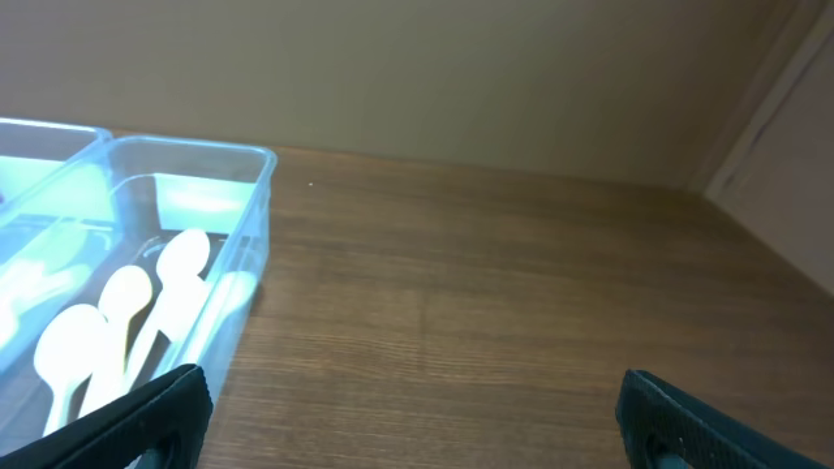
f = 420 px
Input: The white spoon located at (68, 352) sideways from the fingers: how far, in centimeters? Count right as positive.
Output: -22.6
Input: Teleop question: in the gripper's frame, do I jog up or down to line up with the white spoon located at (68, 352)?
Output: down
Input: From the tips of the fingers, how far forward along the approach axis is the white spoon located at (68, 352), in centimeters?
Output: 14.3
